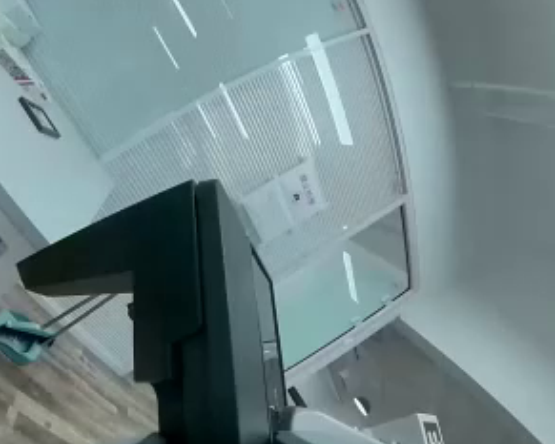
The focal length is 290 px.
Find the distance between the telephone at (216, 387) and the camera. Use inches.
3.3 in

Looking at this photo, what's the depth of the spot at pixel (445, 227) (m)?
2.454 m

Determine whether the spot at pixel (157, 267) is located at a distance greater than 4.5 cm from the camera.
yes

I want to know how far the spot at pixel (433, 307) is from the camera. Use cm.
256.8 cm

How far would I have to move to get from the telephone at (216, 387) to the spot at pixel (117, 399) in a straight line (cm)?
182.6 cm

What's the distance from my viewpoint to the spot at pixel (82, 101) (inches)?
43.9 in

